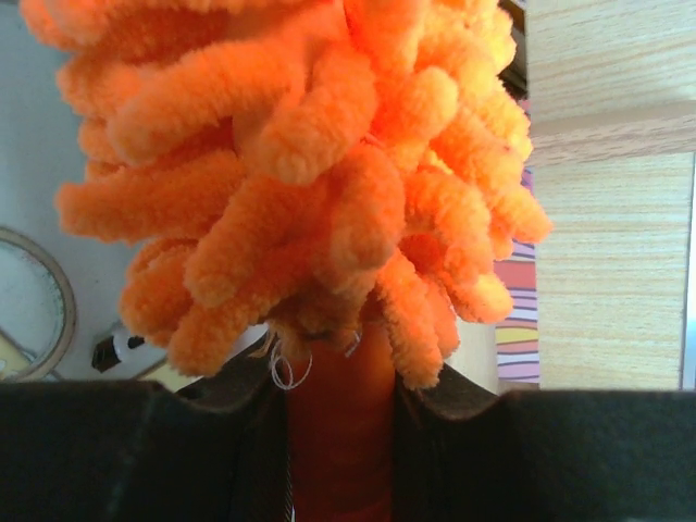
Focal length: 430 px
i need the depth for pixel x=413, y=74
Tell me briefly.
Pixel x=413, y=74 is at a depth of 6.8 centimeters.
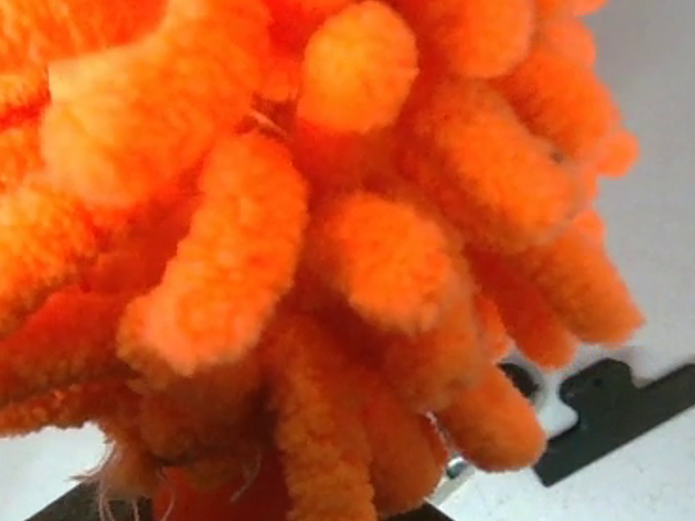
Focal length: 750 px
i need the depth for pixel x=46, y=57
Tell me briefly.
Pixel x=46, y=57 is at a depth of 6.0 centimeters.
